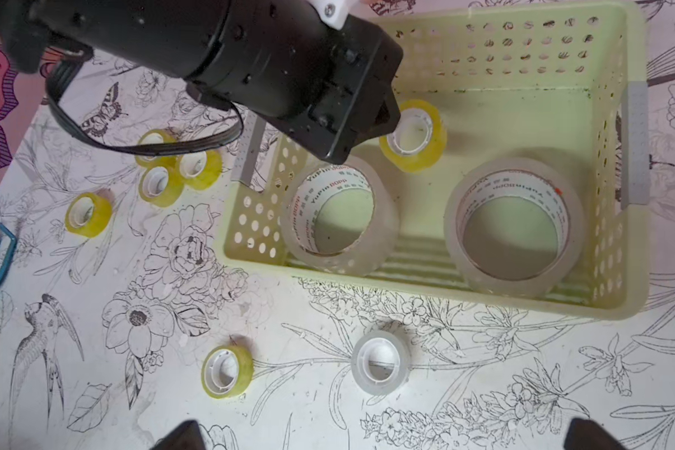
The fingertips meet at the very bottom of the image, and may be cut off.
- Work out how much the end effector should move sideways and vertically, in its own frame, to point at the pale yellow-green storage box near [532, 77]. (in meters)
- You'd move 0.129 m to the right and 0.050 m up.
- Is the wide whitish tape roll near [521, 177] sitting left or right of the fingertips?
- The answer is right.
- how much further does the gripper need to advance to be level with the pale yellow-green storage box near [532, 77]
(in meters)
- 0.300 m along the approach axis.
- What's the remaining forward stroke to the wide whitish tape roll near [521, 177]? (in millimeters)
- Approximately 218 mm.
